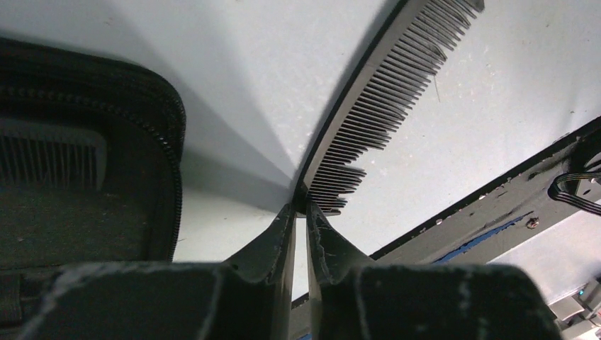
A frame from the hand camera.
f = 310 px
- Pick the farther one: the point at (408, 93) or the point at (235, 70).
= point at (408, 93)
- How far from the camera would you say the point at (569, 236) is in cm? No need to be exact. Number only.
= 32
- How much distance separates the camera from the point at (44, 66) in cm? No need to be exact. Number only.
= 7
- Can you estimate how far the point at (235, 70) is from the point at (531, 254) in cm? No need to be exact. Number only.
= 36
